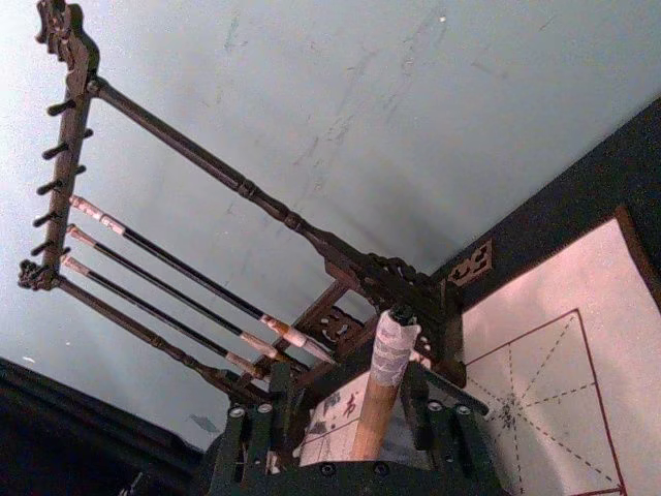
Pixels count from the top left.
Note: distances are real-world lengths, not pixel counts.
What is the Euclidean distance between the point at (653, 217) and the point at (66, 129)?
0.388 meters
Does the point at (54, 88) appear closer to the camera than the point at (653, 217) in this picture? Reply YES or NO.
NO
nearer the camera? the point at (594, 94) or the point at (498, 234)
The point at (594, 94)
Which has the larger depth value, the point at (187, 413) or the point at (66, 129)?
The point at (187, 413)
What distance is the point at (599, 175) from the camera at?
0.286 meters
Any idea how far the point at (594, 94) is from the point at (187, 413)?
0.885 meters
